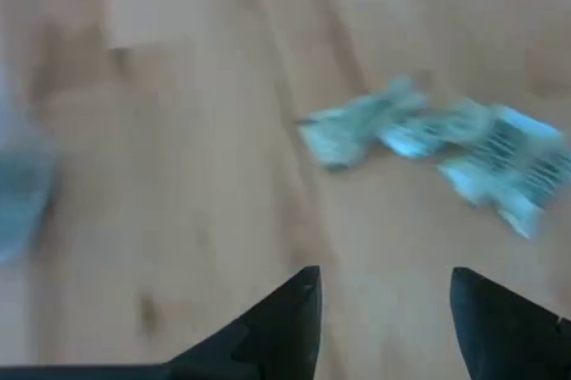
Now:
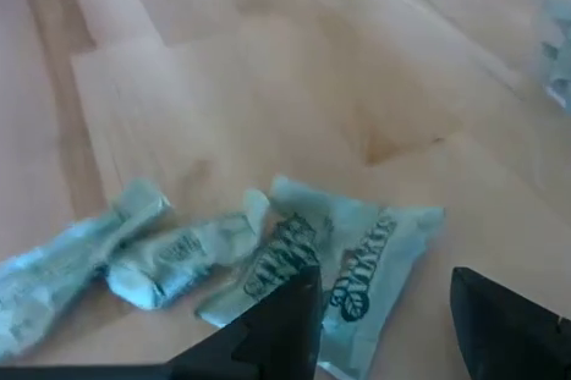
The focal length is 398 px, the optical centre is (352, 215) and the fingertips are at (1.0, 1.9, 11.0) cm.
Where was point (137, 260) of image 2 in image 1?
[407, 128]
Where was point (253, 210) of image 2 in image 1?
[478, 116]
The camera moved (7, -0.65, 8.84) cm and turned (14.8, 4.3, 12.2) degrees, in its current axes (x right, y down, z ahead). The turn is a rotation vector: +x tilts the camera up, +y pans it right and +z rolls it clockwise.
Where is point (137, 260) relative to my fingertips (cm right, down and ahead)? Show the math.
Match in image 1: (407, 128)
Lens distortion: small
Corrected for the turn = (407, 128) rotated by (-14.8, -4.3, -12.2) degrees = (368, 225)
Disparity in x = 368 − 137 = 231 px
Pixels from centre = 368 − 352 = 16 px
Depth = (focal length × move right − pixels from centre × move ahead) ÷ disparity = (398 × 7 − 16 × 8.84) ÷ 231 = (2786 − 141.44) ÷ 231 = 2644.56 ÷ 231 = 11.4 cm
Right of the camera = (x − centre x) × depth ÷ focal length = (137 − 352) × 11.4 ÷ 398 = -6.2 cm
Down from the camera = (y − centre y) × depth ÷ focal length = (260 − 215) × 11.4 ÷ 398 = 1.3 cm
Offset = (right, down, depth) − fingertips = (-6.2, 1.3, 11.4) − (1.0, 1.9, 11.0) = (-7.2, -0.6, 0.4) cm
Would closing now pinch that exact spot? no
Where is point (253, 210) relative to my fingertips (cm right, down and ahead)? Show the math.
Match in image 1: (478, 116)
Lens distortion: small
Corrected for the turn = (478, 116) rotated by (-14.8, -4.3, -12.2) degrees = (430, 201)
Disparity in x = 430 − 253 = 177 px
Pixels from centre = 430 − 352 = 78 px
Depth = (focal length × move right − pixels from centre × move ahead) ÷ disparity = (398 × 7 − 78 × 8.84) ÷ 177 = (2786 − 689.52) ÷ 177 = 2096.48 ÷ 177 = 11.8 cm
Right of the camera = (x − centre x) × depth ÷ focal length = (253 − 352) × 11.8 ÷ 398 = -2.9 cm
Down from the camera = (y − centre y) × depth ÷ focal length = (210 − 215) × 11.8 ÷ 398 = -0.1 cm
Offset = (right, down, depth) − fingertips = (-2.9, -0.1, 11.8) − (1.0, 1.9, 11.0) = (-3.9, -2.0, 0.8) cm
Would closing now pinch that exact spot? no
